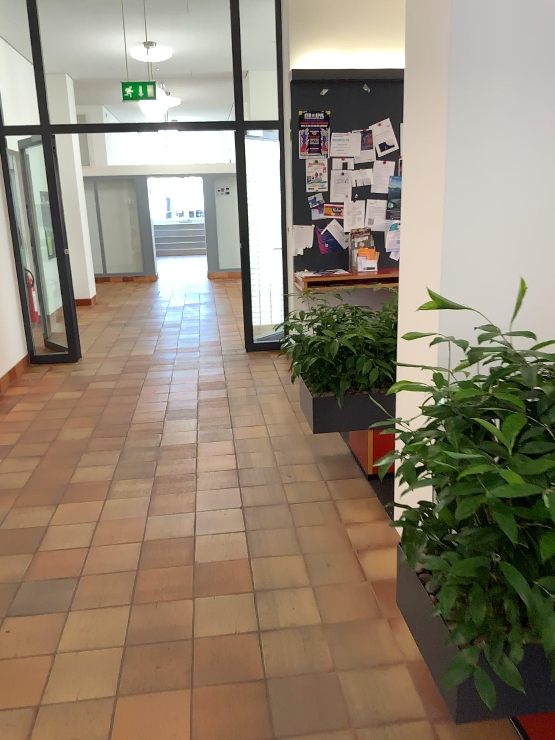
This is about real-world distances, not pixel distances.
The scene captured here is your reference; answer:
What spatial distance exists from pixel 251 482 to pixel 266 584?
0.99 metres

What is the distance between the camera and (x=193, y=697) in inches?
81.0

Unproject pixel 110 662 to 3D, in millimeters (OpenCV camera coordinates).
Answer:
(-599, 1080, 2227)

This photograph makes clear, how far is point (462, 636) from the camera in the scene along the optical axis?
1505 millimetres

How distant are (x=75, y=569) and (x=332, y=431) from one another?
5.00 feet

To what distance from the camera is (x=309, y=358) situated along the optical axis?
346 cm

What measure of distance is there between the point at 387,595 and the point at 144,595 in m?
1.02

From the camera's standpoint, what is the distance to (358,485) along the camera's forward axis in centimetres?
349

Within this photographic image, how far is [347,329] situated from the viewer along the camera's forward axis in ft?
10.9

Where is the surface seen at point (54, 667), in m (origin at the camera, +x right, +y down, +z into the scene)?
(-0.79, 1.09, 2.21)

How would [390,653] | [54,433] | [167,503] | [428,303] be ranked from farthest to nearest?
1. [54,433]
2. [167,503]
3. [390,653]
4. [428,303]

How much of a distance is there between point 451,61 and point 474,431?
135 centimetres

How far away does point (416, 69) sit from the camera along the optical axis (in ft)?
7.54

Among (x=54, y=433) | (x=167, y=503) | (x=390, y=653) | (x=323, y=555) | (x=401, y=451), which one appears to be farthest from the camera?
(x=54, y=433)

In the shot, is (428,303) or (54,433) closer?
(428,303)

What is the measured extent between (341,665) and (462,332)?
4.06ft

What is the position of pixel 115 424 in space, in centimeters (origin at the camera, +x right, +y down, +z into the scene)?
(-119, 47, 459)

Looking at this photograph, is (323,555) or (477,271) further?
(323,555)

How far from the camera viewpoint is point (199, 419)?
184 inches

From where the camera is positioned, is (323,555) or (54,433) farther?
(54,433)

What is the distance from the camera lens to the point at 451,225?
7.39ft

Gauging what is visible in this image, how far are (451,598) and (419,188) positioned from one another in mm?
1544

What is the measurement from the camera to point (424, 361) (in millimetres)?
1860
